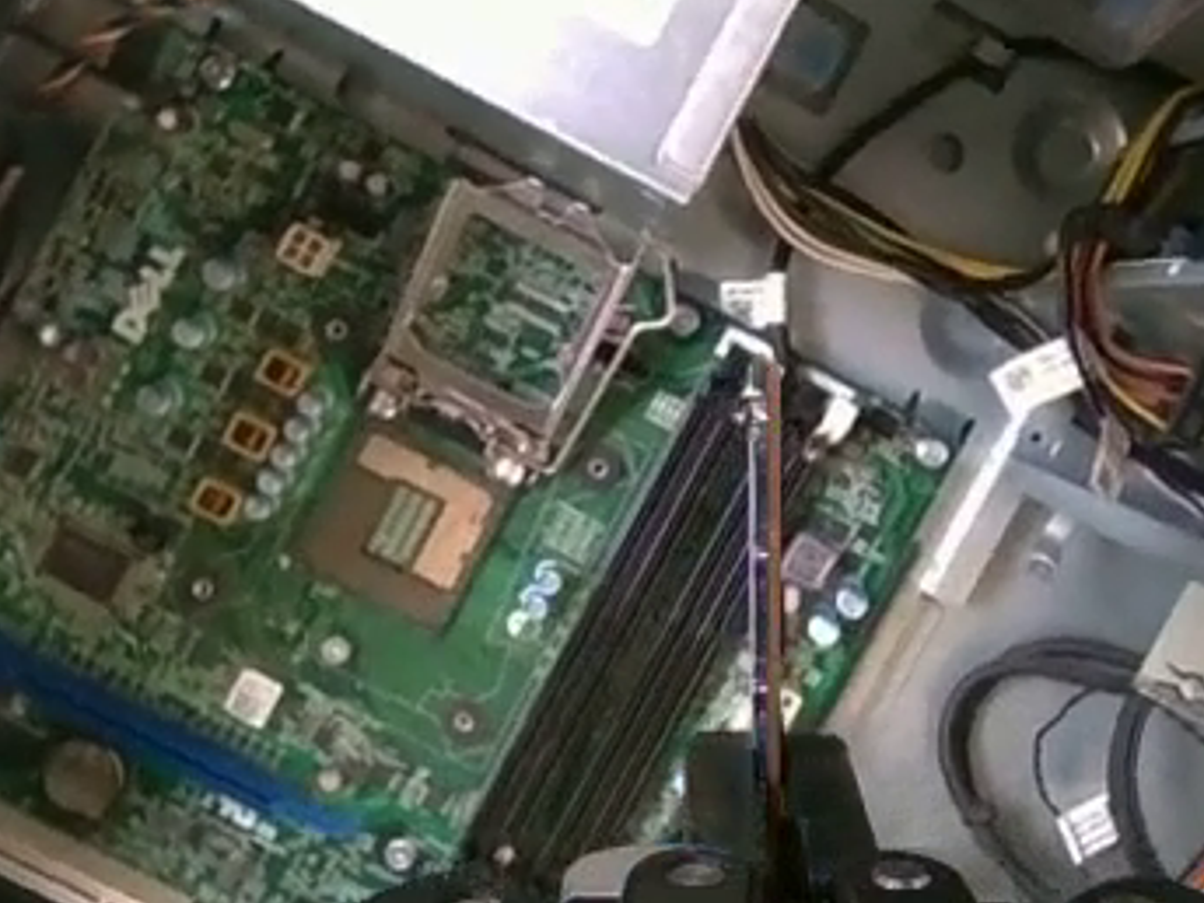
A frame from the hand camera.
i wonder if the processor chip @ (400, 526) is wider than 6 cm
[a] Yes
[b] No
[b]
